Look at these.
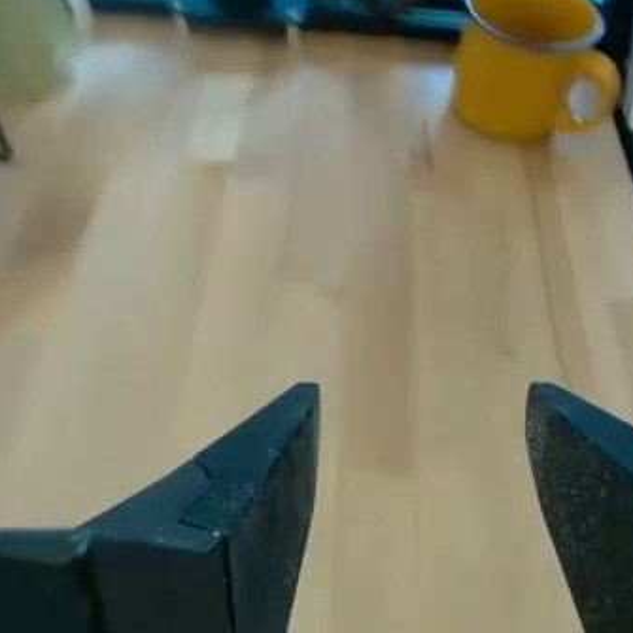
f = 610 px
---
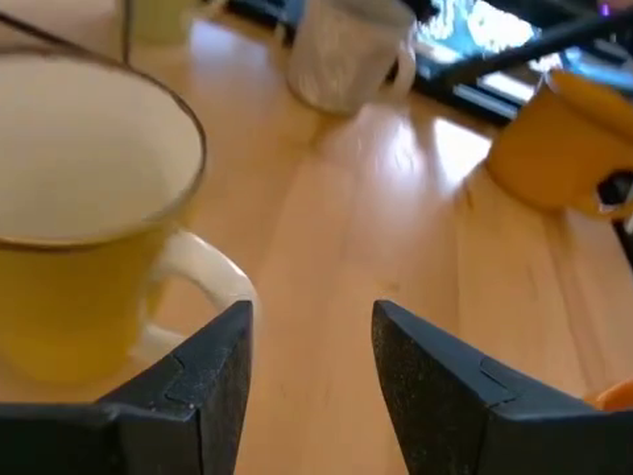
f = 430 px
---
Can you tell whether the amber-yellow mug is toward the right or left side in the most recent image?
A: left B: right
B
